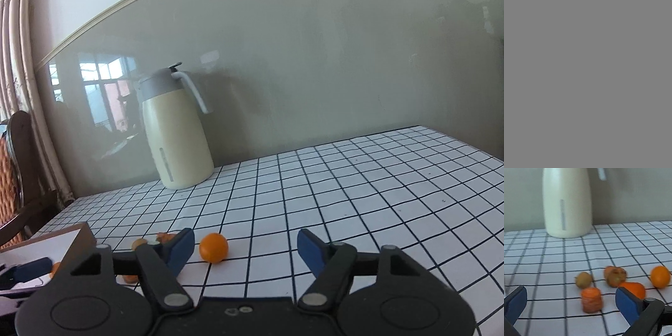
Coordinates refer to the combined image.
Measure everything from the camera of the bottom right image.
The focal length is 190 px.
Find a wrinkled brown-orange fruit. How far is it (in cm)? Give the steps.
Location: (614, 276)
Edge pixels: (603, 275), (626, 278)
Size in pixels = sqrt((626 - 603)^2 + (278 - 275)^2) = 23 px
True size: about 3.5 cm
Distance from the camera = focal length * true size / size in pixels = 190 * 3.5 / 23 = 28.9 cm
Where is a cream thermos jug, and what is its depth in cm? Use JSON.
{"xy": [568, 191], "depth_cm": 46.3}
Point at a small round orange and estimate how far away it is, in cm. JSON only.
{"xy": [660, 277], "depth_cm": 26.0}
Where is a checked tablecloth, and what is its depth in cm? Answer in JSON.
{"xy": [660, 247], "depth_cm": 41.5}
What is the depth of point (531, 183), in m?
0.586
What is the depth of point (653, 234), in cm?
49.7
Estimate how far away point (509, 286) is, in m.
0.307
